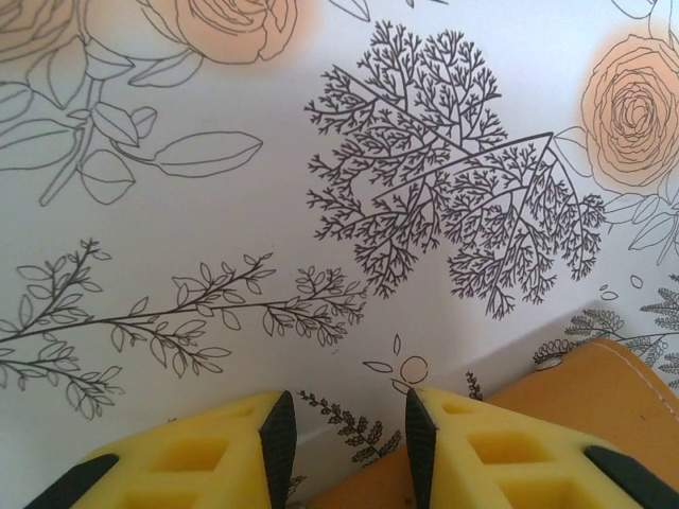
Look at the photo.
<question>How much distance lies between the surface at (467, 301) and the holder @ (598, 392), point to point? Use meters.</question>
<answer>0.037 metres</answer>
<question>Please tell me the depth of the holder @ (598, 392) as seen from the camera. Use meters.</question>
<answer>0.097 metres</answer>
<question>is the surface at (63, 176) behind the surface at (467, 301) depth-wise</question>
<answer>no</answer>
<question>Depth check: which is nearer the camera, the surface at (434, 379) or the surface at (119, 178)?</question>
<answer>the surface at (119, 178)</answer>
<question>what depth is the surface at (330, 287) at
Use meters.</question>
<answer>0.092 metres</answer>
